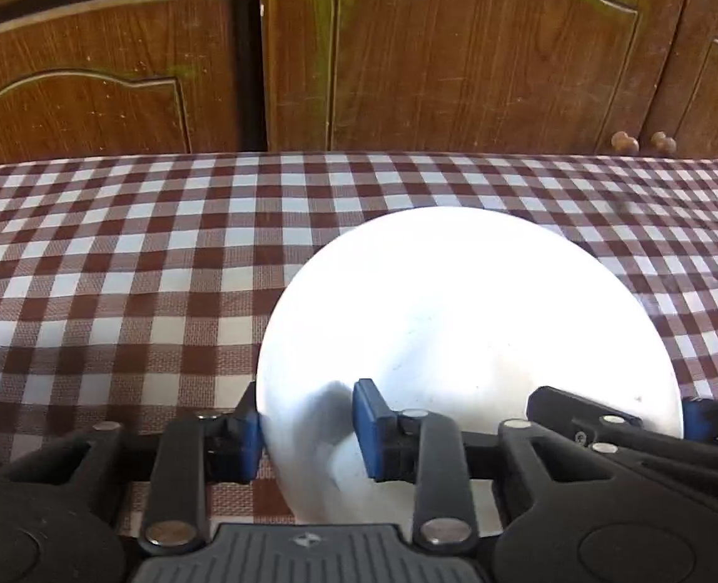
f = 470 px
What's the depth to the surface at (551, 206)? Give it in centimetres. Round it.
Around 29 centimetres.
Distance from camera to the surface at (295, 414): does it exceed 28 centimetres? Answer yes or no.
No.
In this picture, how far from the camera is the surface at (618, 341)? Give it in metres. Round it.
Around 0.16 metres.
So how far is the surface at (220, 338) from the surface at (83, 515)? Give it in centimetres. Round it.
Around 14 centimetres.
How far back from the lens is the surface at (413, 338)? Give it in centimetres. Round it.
Around 19 centimetres.
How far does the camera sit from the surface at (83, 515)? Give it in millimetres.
Around 58 millimetres.
